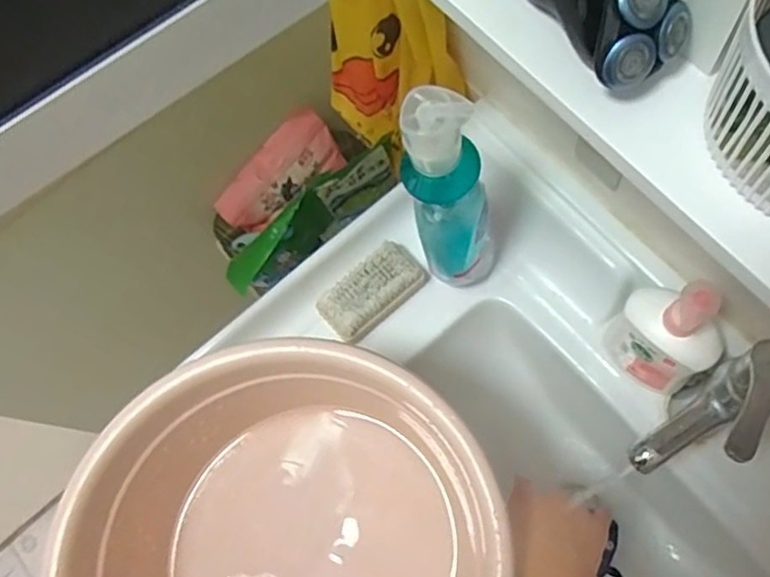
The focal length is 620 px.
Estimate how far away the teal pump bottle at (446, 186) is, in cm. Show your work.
Edge pixels: (428, 84), (459, 287)
Actual size ≈ 18.5 cm
Size in the image = √((459 − 428)² + (287 − 84)²) = 205 px
Distance from the camera = focal length × actual size / size in the image = 620 × 18.5 / 205 = 56.0 cm
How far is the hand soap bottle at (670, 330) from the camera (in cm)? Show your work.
Edge pixels: (603, 340), (723, 340)
Actual size ≈ 11.4 cm
Size in the image = 723 − 603 = 120 px
Distance from the camera = focal length × actual size / size in the image = 620 × 11.4 / 120 = 58.9 cm
